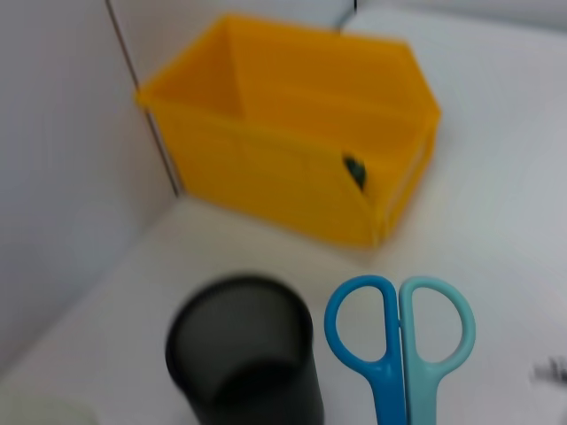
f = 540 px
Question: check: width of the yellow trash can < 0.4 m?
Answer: yes

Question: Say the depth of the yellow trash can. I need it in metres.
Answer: 0.554

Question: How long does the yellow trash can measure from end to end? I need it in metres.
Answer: 0.258

